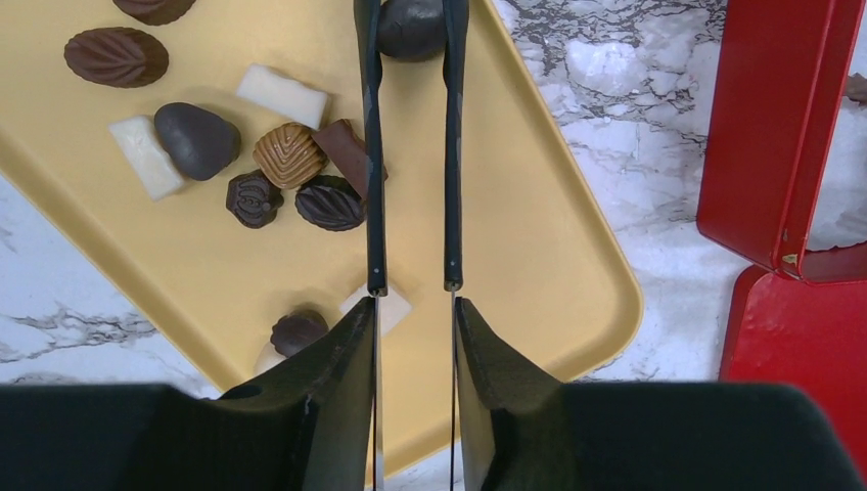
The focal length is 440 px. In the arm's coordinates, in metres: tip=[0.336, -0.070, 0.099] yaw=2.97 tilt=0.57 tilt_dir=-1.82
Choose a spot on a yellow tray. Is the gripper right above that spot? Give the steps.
Yellow tray: at (215, 276)
Spot straight below the gripper: (414, 239)
Gap right in the picture ~ -0.104 m
Gap up in the picture ~ -0.019 m
Picture right, in the arm's axes = (cos(yaw), sin(yaw)) = (cos(2.97), sin(2.97)) = (-0.985, 0.171)
Picture up, in the arm's axes = (-sin(yaw), cos(yaw)) = (-0.171, -0.985)
Move = gap right * picture right + gap up * picture up = -0.104 * (-0.985, 0.171) + (-0.019) * (-0.171, -0.985) = (0.106, 0.001) m
Goal = tip + move = (0.336, -0.070) + (0.106, 0.001) = (0.442, -0.069) m
Length of the move = sqrt(0.106**2 + 0.001**2) = 0.106 m
Lined up (within 0.02 m)? 0.106 >= 0.02, so no
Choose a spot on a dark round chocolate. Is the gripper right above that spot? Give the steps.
Dark round chocolate: at (199, 138)
Spot straight below the gripper: (414, 239)
Gap right in the picture ~ -0.090 m
Gap up in the picture ~ 0.052 m
Picture right, in the arm's axes = (cos(yaw), sin(yaw)) = (cos(2.97), sin(2.97)) = (-0.985, 0.171)
Picture up, in the arm's axes = (-sin(yaw), cos(yaw)) = (-0.171, -0.985)
Move = gap right * picture right + gap up * picture up = -0.090 * (-0.985, 0.171) + 0.052 * (-0.171, -0.985) = (0.080, -0.067) m
Goal = tip + move = (0.336, -0.070) + (0.080, -0.067) = (0.416, -0.137) m
Length of the move = sqrt(0.080**2 + (-0.067)**2) = 0.104 m
Lined up (within 0.02 m)? 0.104 >= 0.02, so no
